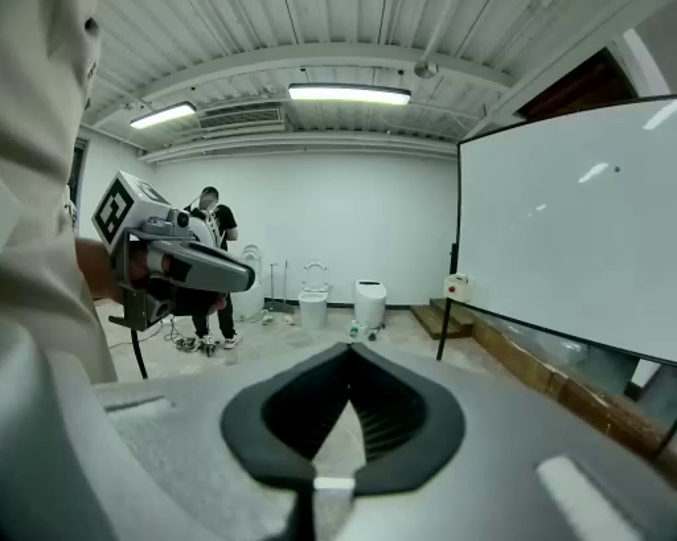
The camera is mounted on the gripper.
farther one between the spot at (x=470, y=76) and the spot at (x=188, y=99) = The spot at (x=188, y=99)
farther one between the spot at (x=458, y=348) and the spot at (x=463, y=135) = The spot at (x=463, y=135)
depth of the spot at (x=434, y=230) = 2.92 metres
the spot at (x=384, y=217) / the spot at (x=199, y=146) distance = 3.22 metres
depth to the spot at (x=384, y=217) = 2.92 metres
